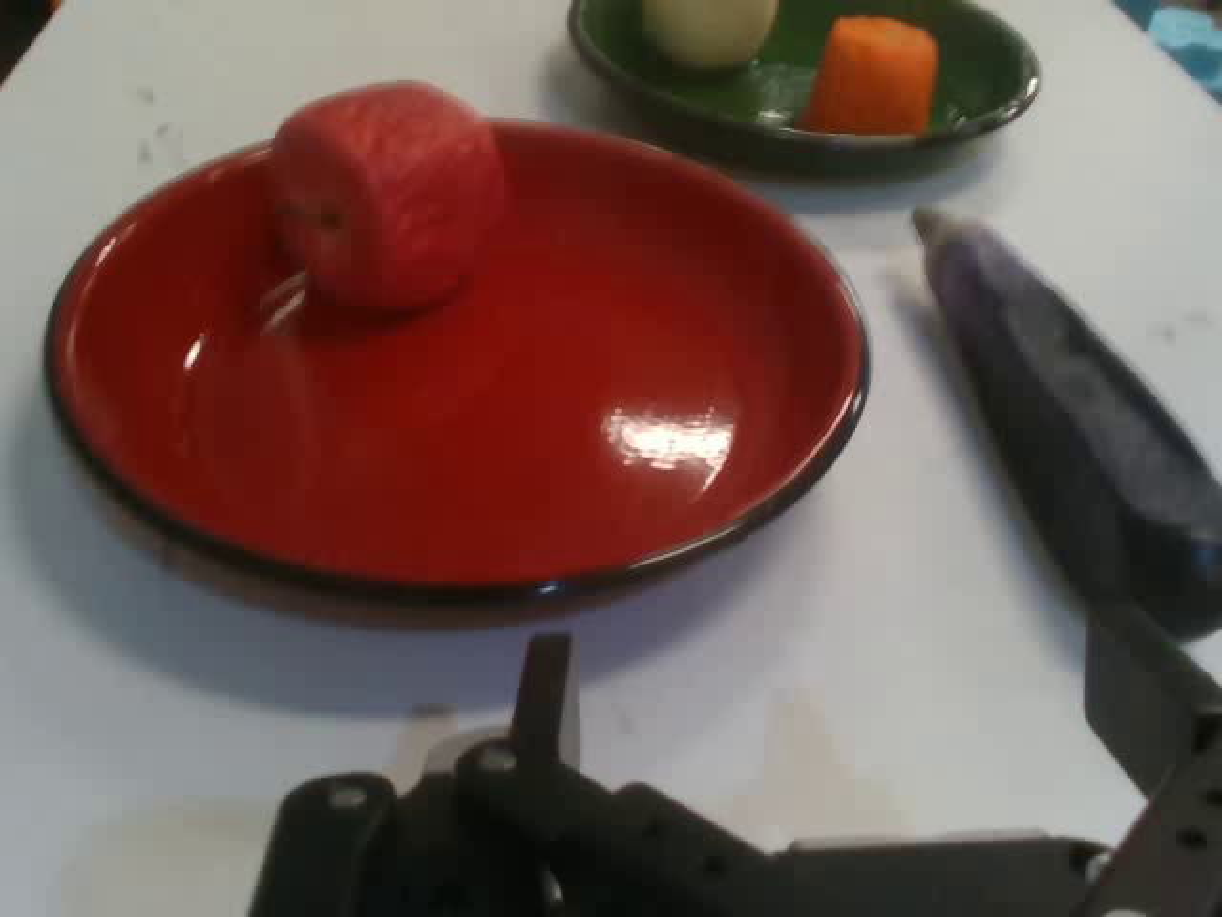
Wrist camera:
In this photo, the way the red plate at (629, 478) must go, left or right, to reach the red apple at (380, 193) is left.
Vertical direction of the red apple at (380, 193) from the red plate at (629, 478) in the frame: up
